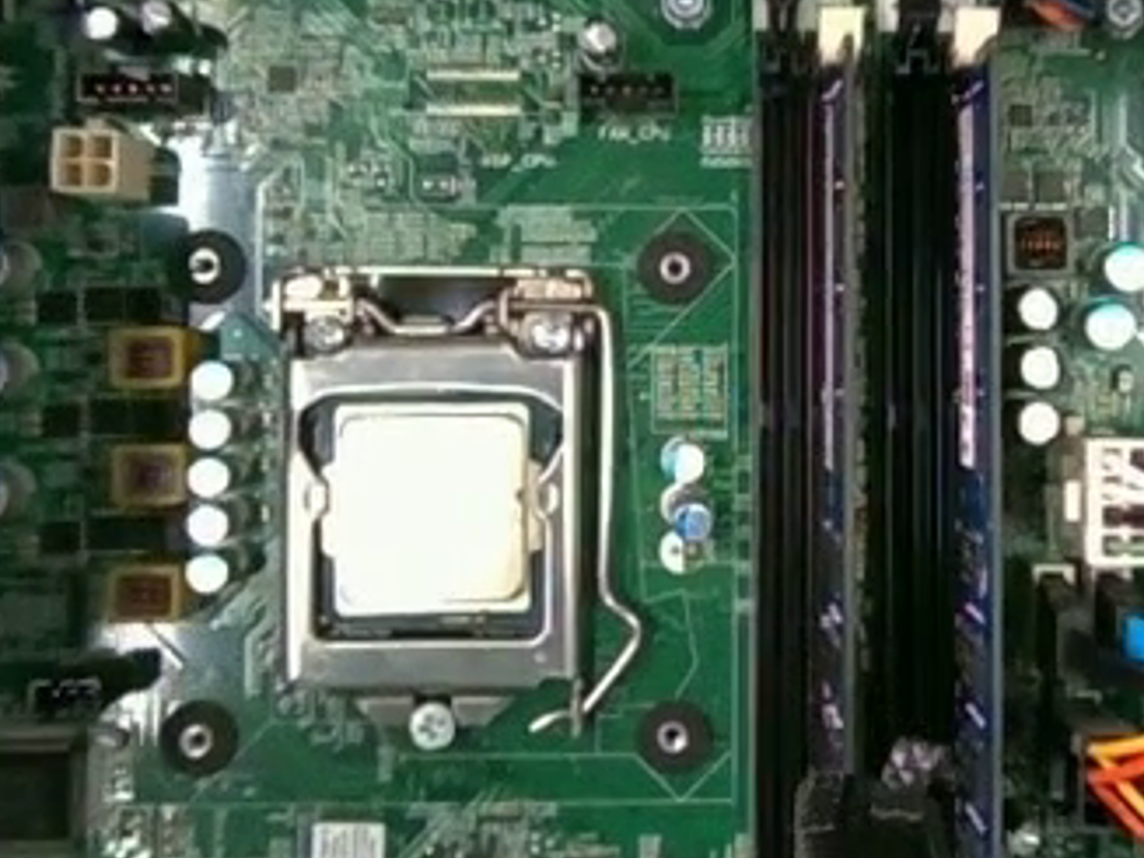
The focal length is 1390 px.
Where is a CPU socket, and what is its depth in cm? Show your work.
Location: (449, 453)
Opposite edges: (441, 275), (450, 696)
Size in pixels = sqrt((450 - 441)^2 + (696 - 275)^2) = 421 px
Actual size: about 6.5 cm
Distance from the camera = focal length * actual size / size in pixels = 1390 * 6.5 / 421 = 21.5 cm
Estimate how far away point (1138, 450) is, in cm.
20.4
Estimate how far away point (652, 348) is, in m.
0.223
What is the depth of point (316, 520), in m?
0.214
